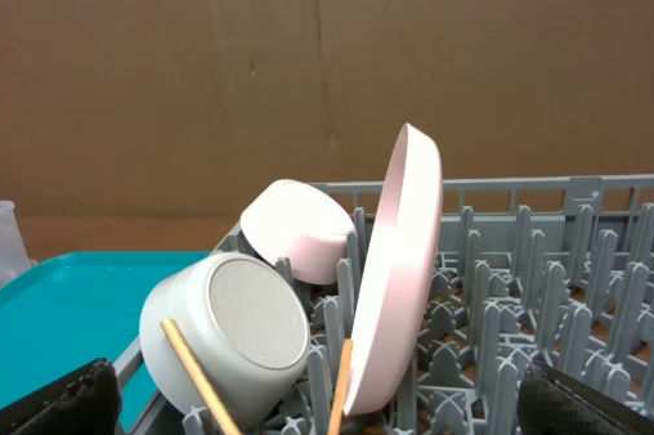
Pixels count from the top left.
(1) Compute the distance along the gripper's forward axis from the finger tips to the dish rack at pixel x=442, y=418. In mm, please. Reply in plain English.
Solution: The axial distance from the jaws to the dish rack at pixel x=442, y=418 is 130 mm.
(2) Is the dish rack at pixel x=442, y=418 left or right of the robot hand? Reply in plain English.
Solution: Relative to the gripper, the dish rack at pixel x=442, y=418 is on the right.
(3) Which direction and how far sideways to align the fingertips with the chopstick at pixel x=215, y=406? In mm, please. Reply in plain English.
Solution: The arm's lateral step to align the jaws with the chopstick at pixel x=215, y=406 is 52 mm to the left.
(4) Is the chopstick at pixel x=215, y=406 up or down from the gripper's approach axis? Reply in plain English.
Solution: In the tool frame, the vertical direction toward the chopstick at pixel x=215, y=406 is down.
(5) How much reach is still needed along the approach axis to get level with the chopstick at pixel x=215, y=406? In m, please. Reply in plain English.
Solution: Along where the gripper points, the separation between its tips and the chopstick at pixel x=215, y=406 is 0.085 m.
